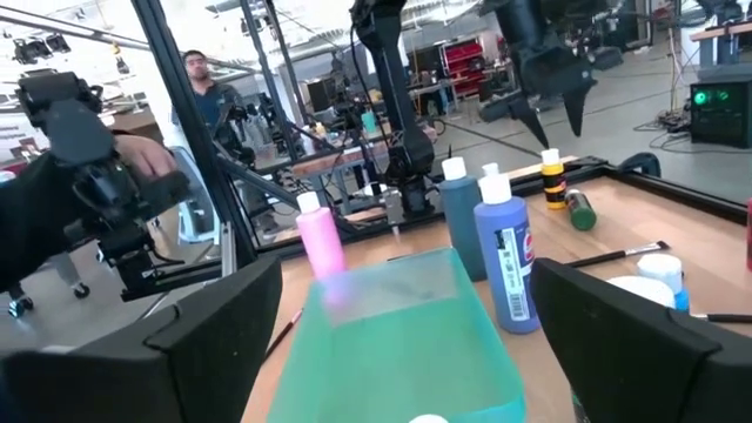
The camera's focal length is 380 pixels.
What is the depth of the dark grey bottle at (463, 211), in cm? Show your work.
True size ≈ 16.7 cm
Opposite edges: (453, 157), (477, 281)
Size in the image = √((477 − 453)² + (281 − 157)²) = 126 px
Depth = focal length × true size ÷ size in the image = 380 × 16.7 ÷ 126 = 50.4 cm
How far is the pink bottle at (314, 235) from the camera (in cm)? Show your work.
True size ≈ 4.6 cm
Opposite edges: (303, 239), (335, 228)
Size in the image = √((335 − 303)² + (239 − 228)²) = 34 px
Depth = focal length × true size ÷ size in the image = 380 × 4.6 ÷ 34 = 51.4 cm
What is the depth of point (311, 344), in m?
0.410
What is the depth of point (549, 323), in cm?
9.7
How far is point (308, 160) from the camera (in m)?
2.135
